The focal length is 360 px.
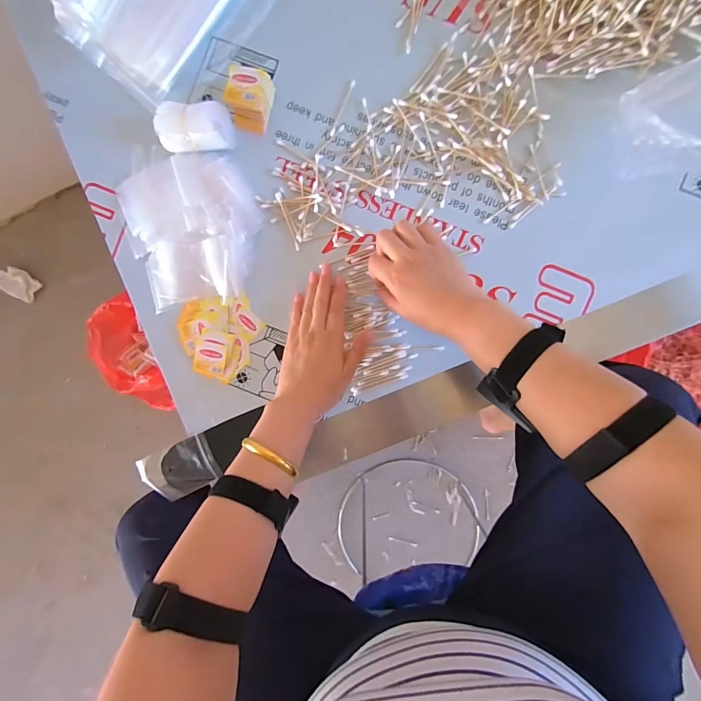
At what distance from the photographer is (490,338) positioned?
0.32 meters

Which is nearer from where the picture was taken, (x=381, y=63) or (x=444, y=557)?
(x=381, y=63)

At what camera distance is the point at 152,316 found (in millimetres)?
473

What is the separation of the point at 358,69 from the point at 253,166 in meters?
0.18

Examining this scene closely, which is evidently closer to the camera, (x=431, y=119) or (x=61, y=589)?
(x=431, y=119)

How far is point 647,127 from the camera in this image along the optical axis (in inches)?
13.86

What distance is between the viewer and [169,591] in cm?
26.1

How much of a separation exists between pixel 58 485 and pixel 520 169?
120.3 centimetres

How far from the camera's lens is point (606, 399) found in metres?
0.26

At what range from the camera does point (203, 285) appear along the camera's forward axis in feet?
1.52

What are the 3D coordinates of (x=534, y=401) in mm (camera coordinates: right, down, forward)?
(152, 42, 300)

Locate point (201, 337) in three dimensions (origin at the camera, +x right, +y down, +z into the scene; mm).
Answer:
(-188, -17, 460)

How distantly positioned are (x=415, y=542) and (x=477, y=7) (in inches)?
40.19

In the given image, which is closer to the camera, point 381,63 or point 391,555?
point 381,63

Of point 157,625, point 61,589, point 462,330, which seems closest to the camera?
point 157,625

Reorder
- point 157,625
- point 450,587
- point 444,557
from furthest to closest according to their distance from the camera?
point 444,557, point 450,587, point 157,625

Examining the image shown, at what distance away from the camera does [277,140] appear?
0.46 m

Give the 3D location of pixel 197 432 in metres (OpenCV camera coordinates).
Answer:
(-0.197, 0.106, 0.470)

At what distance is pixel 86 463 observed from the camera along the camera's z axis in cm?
94.9

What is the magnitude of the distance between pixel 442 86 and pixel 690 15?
0.27 m

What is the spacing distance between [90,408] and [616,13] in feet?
3.97

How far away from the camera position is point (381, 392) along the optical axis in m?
0.46

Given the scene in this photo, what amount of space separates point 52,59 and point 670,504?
0.78 meters
